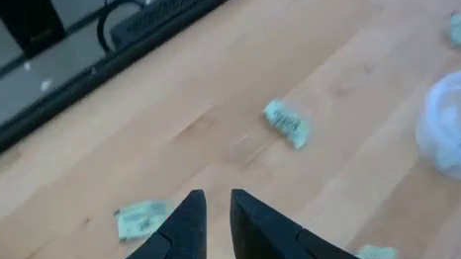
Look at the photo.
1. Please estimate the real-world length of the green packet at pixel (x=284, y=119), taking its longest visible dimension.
A ruler laid along the green packet at pixel (x=284, y=119) would read about 5.5 cm.
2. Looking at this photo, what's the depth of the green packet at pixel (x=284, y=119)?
The green packet at pixel (x=284, y=119) appears at a camera distance of 33.9 cm.
